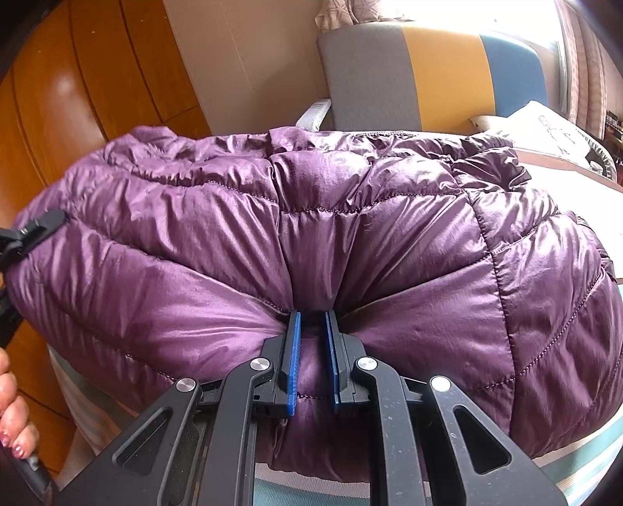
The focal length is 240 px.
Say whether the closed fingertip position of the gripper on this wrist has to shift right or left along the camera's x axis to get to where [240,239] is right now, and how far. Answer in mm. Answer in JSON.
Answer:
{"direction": "left", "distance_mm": 37}

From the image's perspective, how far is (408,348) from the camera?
9.3 cm

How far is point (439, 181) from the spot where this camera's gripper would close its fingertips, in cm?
11.8

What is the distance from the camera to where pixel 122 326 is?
3.65 inches

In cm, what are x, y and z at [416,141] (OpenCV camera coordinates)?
(9.0, -10.0, 17.3)

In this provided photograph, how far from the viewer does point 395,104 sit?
793 millimetres

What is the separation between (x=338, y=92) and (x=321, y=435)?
1088 mm

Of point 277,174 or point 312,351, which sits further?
point 277,174

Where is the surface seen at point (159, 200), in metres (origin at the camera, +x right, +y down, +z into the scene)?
(-0.092, -0.036, 0.121)

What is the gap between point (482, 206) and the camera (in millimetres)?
119

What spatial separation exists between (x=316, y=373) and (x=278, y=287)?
46 mm

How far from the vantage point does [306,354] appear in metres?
0.105

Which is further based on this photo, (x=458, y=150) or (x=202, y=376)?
(x=458, y=150)

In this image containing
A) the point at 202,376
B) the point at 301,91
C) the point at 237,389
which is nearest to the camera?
the point at 237,389

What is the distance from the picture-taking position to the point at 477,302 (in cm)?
9.3

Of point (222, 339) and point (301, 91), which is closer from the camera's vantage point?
point (222, 339)

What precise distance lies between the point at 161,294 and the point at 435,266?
135mm

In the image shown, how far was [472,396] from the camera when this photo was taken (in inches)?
2.96

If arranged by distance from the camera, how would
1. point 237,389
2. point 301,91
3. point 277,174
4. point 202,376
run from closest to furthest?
point 237,389, point 202,376, point 277,174, point 301,91

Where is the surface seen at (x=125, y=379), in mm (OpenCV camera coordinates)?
(-97, 63, 85)

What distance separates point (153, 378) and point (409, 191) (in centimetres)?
17.1

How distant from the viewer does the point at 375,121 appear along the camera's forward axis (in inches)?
33.97

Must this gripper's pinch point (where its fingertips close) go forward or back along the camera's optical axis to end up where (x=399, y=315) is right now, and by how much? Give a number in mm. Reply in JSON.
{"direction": "back", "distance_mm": 27}

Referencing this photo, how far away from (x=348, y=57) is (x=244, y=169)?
0.999 metres

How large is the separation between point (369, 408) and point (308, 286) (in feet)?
0.219

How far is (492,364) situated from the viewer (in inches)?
3.03

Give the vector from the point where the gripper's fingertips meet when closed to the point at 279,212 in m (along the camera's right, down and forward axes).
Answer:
(-0.018, -0.062, 0.000)
